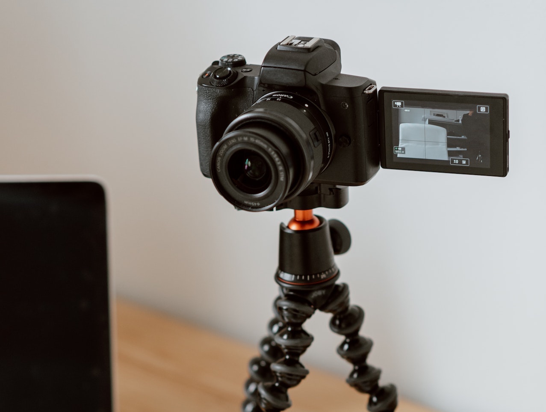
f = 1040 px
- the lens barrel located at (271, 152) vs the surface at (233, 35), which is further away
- The surface at (233, 35)
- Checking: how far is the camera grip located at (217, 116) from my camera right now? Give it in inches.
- 25.8 inches
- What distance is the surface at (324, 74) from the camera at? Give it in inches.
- 24.8 inches
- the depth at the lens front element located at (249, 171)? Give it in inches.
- 24.6 inches
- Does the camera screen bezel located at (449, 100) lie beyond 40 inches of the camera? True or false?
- False
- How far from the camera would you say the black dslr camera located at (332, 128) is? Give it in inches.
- 24.8 inches
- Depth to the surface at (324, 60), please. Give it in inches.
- 24.8 inches
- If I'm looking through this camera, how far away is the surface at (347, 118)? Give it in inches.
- 24.6 inches
